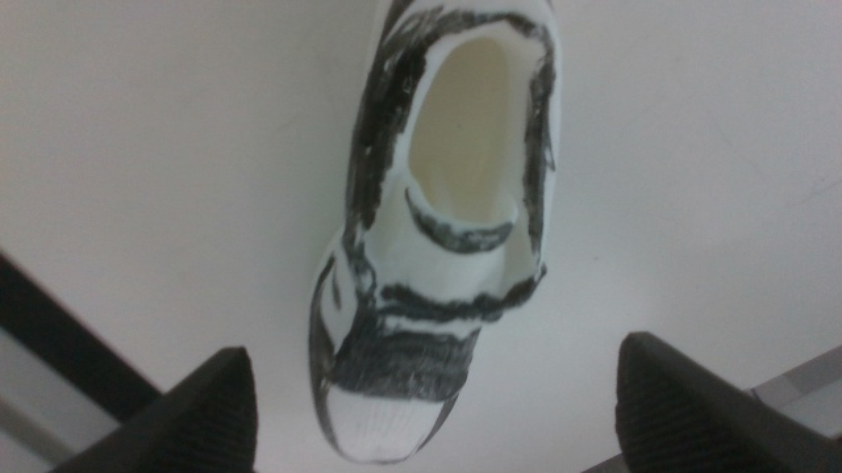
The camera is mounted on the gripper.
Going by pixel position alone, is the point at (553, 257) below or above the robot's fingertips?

The point at (553, 257) appears above the robot's fingertips in the image.

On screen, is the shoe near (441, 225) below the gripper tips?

No.

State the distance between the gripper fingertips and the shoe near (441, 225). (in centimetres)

3.3 centimetres away.

